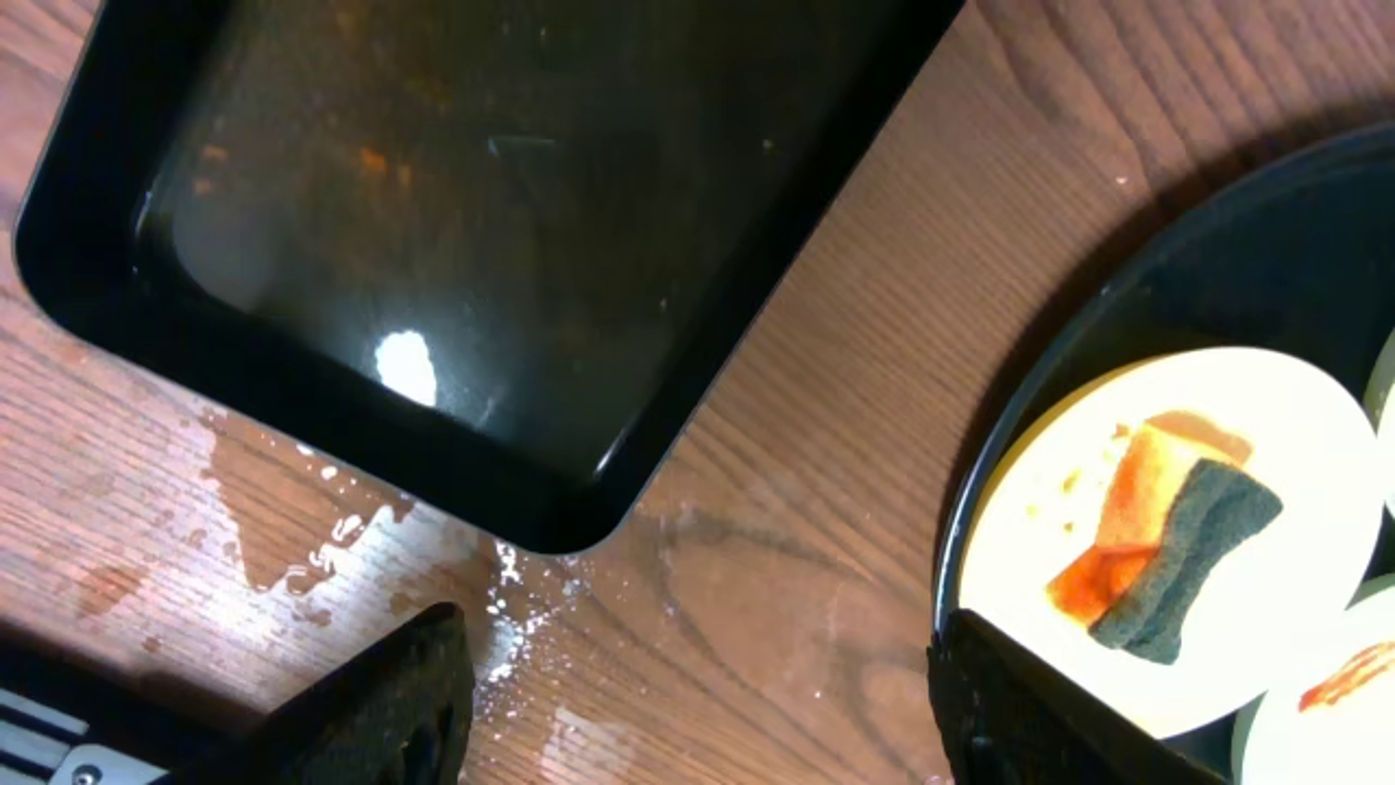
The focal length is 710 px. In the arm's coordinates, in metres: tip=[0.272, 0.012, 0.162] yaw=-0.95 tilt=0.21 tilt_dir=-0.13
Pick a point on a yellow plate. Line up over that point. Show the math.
Yellow plate: pixel (1287, 578)
Going straight down, the gripper lands at: (634, 348)
Error right in the image ≈ 0.286 m
Error up in the image ≈ -0.109 m
Image right, in the arm's axes = (cos(yaw), sin(yaw)) = (cos(-0.95), sin(-0.95)) = (0.582, -0.813)
Image up, in the arm's axes = (-sin(yaw), cos(yaw)) = (0.813, 0.582)
Move = error right × image right + error up × image up = 0.286 × (0.582, -0.813) + (-0.109) × (0.813, 0.582) = (0.078, -0.296) m
New position = tip + move = (0.272, 0.012) + (0.078, -0.296) = (0.350, -0.284) m
Distance to move = √(0.078² + (-0.296)²) = 0.306 m
Lined up to begin with (within 0.02 m)? 0.306 ≥ 0.02, so no
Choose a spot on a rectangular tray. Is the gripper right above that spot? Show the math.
Rectangular tray: pixel (458, 203)
Going straight down, the gripper lands at: (634, 348)
Error right in the image ≈ -0.056 m
Error up in the image ≈ 0.050 m
Image right, in the arm's axes = (cos(yaw), sin(yaw)) = (cos(-0.95), sin(-0.95)) = (0.582, -0.813)
Image up, in the arm's axes = (-sin(yaw), cos(yaw)) = (0.813, 0.582)
Move = error right × image right + error up × image up = -0.056 × (0.582, -0.813) + 0.050 × (0.813, 0.582) = (0.008, 0.075) m
New position = tip + move = (0.272, 0.012) + (0.008, 0.075) = (0.280, 0.087) m
Distance to move = √(0.008² + 0.075²) = 0.075 m
Lined up (within 0.02 m)? 0.075 ≥ 0.02, so no
